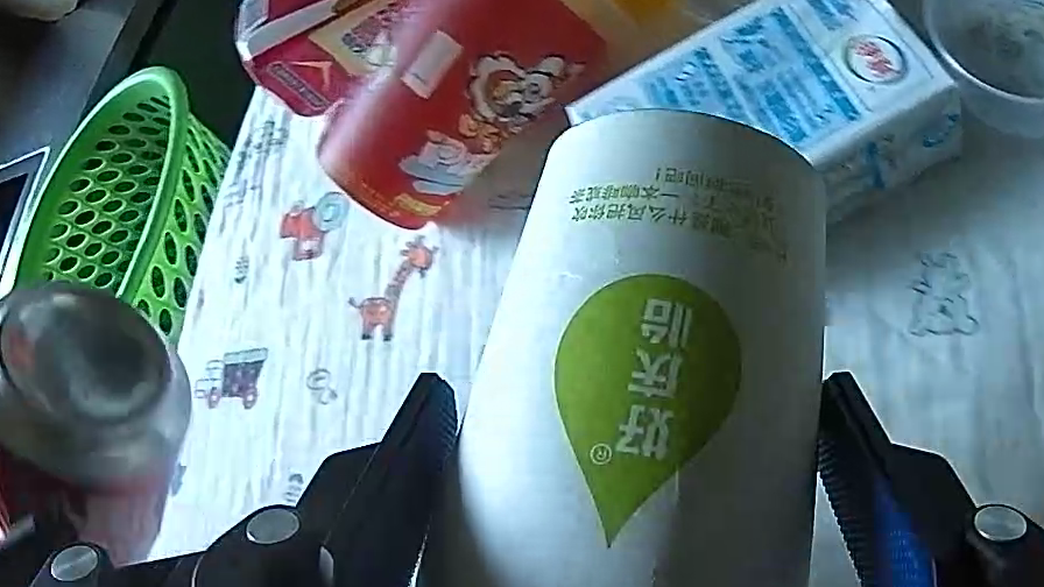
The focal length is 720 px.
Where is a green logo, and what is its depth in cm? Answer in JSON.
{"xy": [647, 361], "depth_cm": 9.0}
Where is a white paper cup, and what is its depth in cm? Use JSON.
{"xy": [621, 530], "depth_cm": 8.0}
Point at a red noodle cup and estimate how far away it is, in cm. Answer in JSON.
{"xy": [505, 35], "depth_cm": 23.5}
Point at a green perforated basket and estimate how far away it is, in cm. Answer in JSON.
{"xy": [122, 209], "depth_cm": 53.9}
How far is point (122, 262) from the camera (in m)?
0.543
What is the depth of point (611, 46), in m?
0.253
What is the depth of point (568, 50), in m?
0.248
